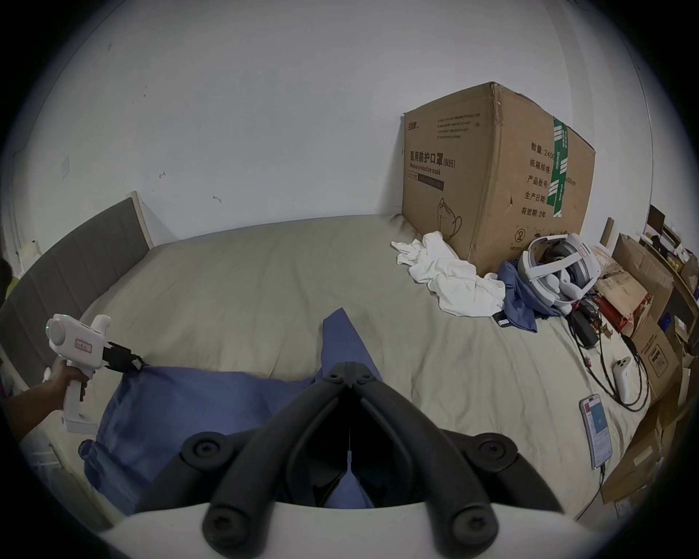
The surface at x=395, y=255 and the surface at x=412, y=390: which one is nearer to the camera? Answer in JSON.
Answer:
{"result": "surface at x=412, y=390"}
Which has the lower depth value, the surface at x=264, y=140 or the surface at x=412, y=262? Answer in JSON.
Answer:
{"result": "surface at x=412, y=262"}
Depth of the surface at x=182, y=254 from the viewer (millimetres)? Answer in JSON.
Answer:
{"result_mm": 722}
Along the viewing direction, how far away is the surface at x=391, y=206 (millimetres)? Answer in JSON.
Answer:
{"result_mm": 981}
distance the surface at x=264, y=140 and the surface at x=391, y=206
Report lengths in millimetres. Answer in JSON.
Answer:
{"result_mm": 688}
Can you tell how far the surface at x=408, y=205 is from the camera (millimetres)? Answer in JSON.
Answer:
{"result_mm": 877}
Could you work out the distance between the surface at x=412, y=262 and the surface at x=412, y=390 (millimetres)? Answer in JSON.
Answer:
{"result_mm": 365}
